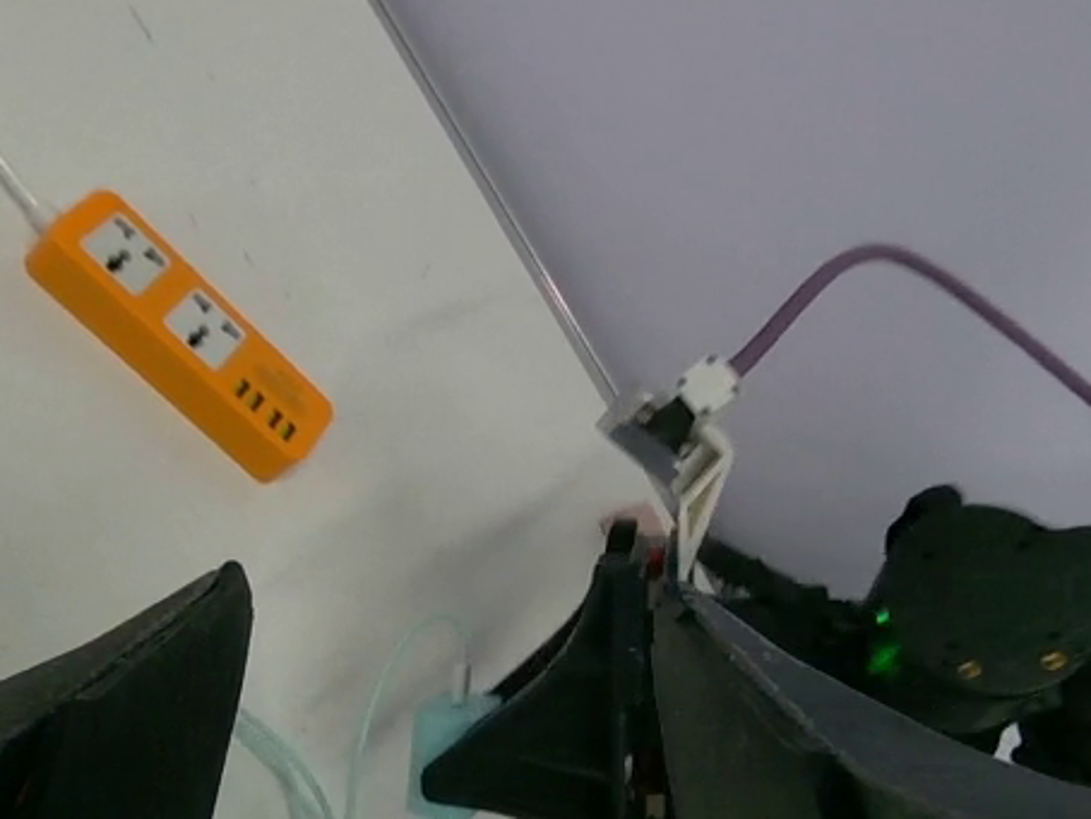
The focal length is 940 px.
Could you tell me the width of the yellow plug block at pixel column 97, row 260 in mm?
=> 55 mm
I need the length of the yellow plug block at pixel column 97, row 260. Use mm.
=> 158 mm
Roughly how far is the teal plug at pixel column 445, row 716 from the yellow plug block at pixel column 97, row 260 in the actual scene in mm?
=> 261 mm
What is the distance between the camera and the yellow plug block at pixel column 97, row 260 in mm?
=> 431 mm
depth of the teal plug at pixel column 445, row 716
Use mm.
=> 370 mm
